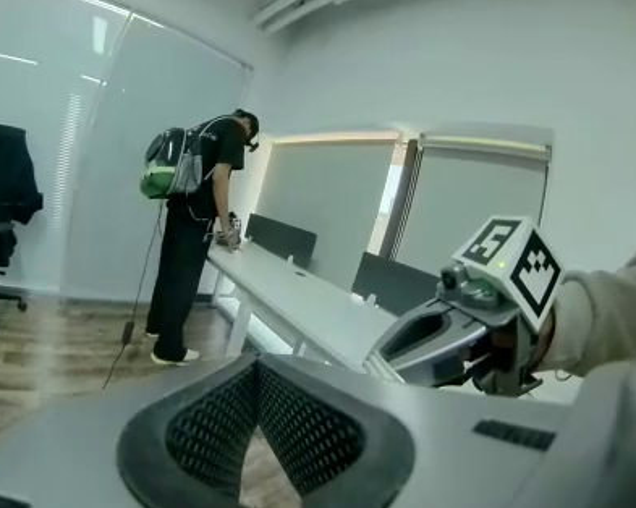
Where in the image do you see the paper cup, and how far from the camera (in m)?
Paper cup not visible
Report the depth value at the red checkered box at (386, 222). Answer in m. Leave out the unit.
Not in this picture
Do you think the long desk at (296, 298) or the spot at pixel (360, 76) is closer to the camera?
long desk at (296, 298)
